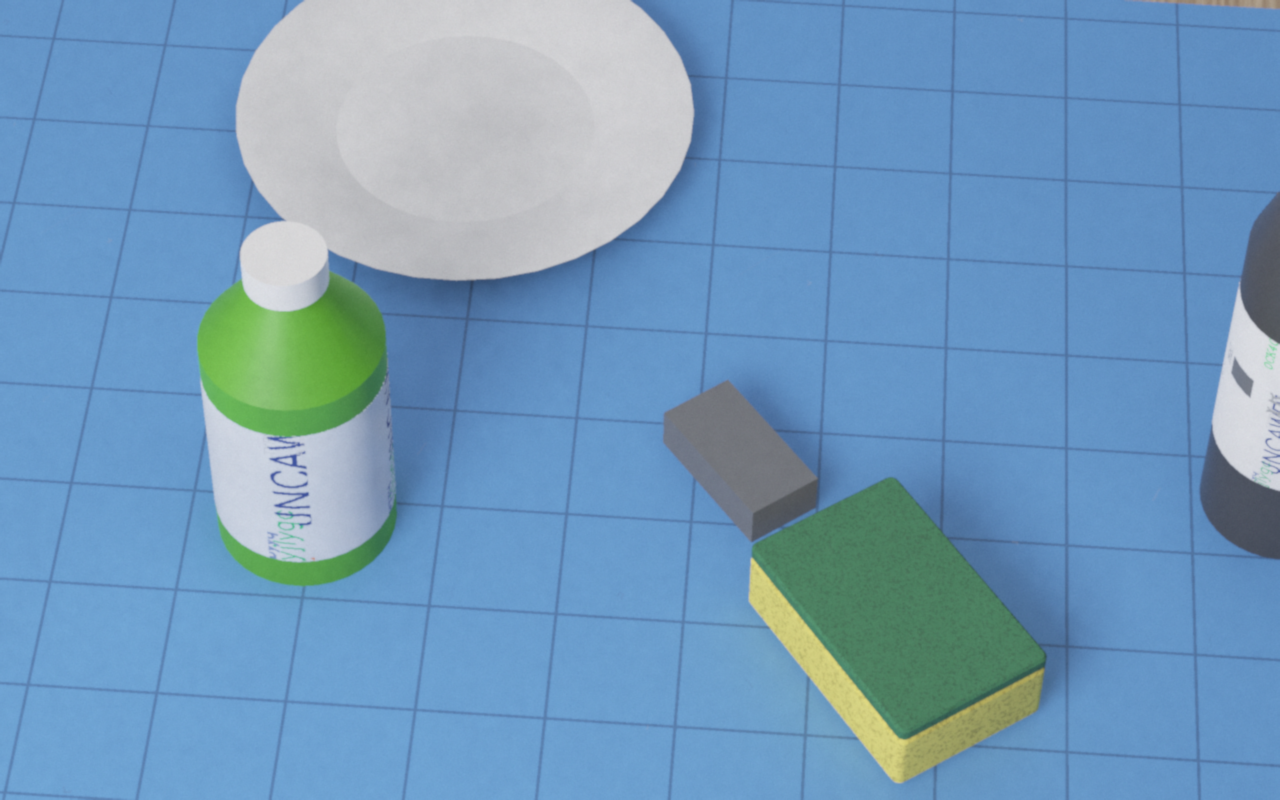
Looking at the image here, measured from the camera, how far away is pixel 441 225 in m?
1.505

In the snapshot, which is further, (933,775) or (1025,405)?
(1025,405)

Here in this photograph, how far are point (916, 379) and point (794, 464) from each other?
0.078 meters

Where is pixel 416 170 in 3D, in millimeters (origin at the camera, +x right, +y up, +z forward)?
(-90, 92, 1526)

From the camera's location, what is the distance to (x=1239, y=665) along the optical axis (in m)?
1.378

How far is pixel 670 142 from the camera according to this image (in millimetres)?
1525

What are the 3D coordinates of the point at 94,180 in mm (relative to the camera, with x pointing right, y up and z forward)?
(-220, 88, 1526)

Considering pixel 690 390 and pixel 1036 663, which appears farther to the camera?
pixel 690 390

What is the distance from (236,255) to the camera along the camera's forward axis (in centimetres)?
150.1

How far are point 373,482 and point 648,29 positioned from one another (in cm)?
28.4

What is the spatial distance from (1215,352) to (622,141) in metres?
0.253

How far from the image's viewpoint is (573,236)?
1.492 m

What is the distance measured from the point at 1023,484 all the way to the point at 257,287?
0.313 m

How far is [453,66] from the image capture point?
1564 millimetres

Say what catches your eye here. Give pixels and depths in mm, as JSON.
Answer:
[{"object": "bottle", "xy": [298, 413], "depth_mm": 1320}, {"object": "plate", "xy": [464, 129], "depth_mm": 1541}]

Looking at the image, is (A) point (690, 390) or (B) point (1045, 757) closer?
(B) point (1045, 757)

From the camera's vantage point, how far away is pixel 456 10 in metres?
1.579

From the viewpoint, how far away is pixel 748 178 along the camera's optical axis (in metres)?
1.531
